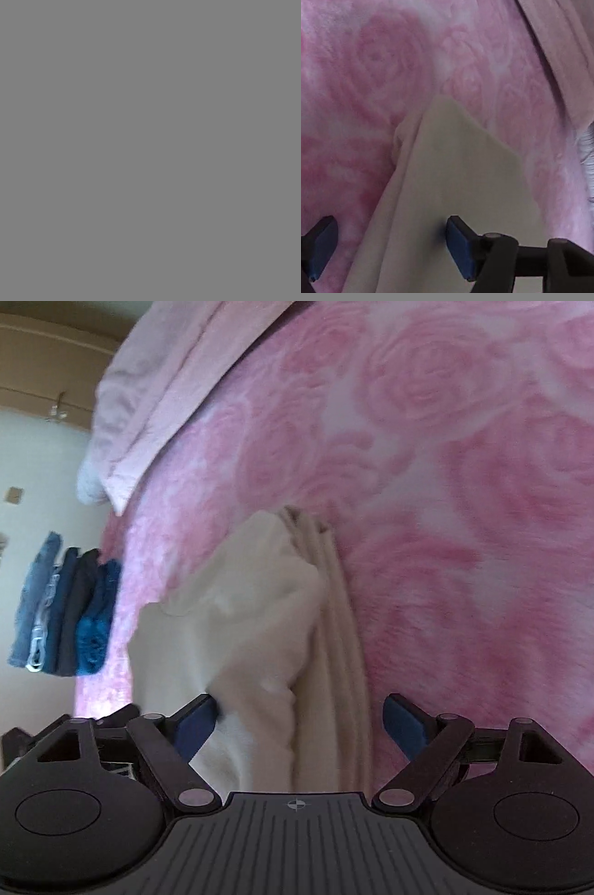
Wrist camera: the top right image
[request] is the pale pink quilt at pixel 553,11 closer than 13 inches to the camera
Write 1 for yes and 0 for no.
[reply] 0
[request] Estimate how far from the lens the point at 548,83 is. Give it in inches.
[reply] 23.3
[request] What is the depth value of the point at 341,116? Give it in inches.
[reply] 6.7
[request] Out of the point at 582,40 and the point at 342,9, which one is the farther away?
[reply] point at 582,40
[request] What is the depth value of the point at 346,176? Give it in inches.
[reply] 6.5
